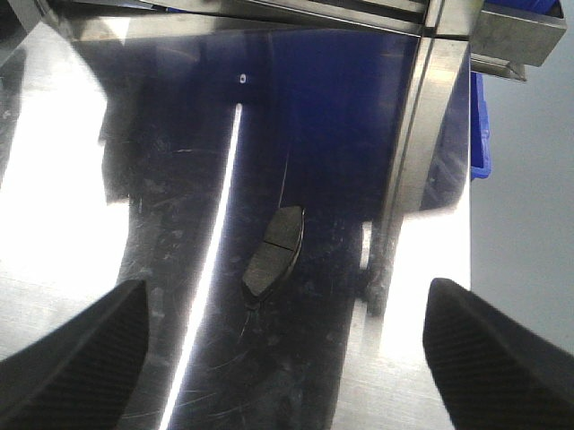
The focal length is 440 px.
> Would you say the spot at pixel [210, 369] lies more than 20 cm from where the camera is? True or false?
true
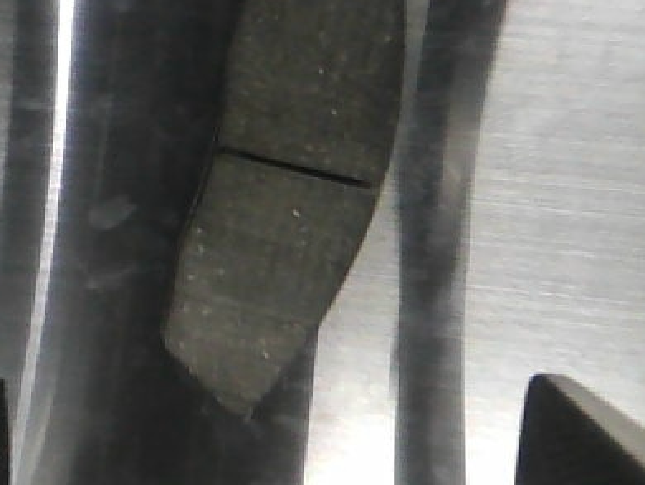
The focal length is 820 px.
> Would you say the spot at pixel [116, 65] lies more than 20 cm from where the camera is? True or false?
false
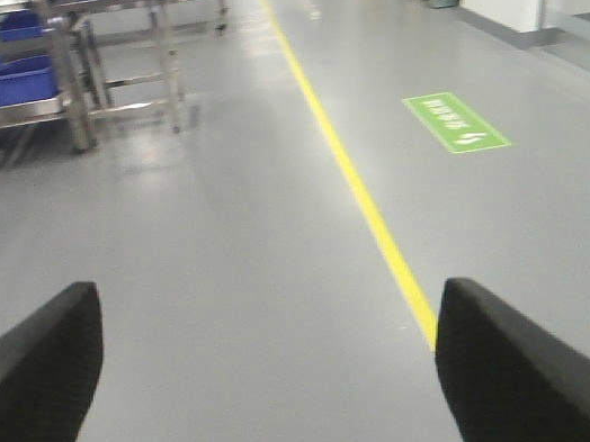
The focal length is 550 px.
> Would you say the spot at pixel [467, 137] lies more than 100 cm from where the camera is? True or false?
true
